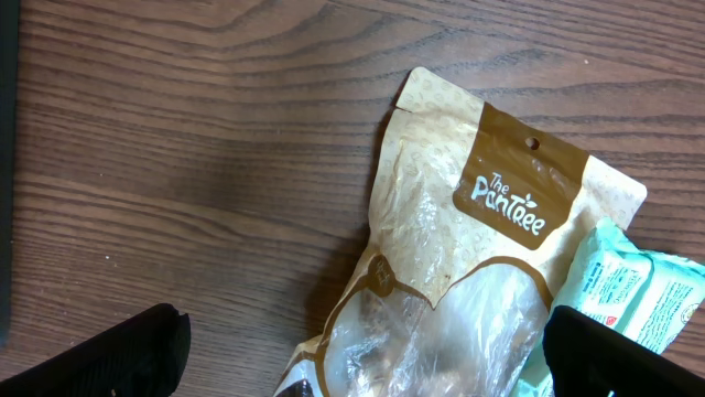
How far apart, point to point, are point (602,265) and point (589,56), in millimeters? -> 112 millimeters
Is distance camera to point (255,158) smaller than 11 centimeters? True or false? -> False
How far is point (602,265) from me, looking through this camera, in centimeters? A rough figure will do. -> 18 centimeters
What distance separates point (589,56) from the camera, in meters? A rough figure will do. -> 0.19 meters
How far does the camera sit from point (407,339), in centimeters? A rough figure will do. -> 18 centimeters
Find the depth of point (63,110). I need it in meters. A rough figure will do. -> 0.20 meters
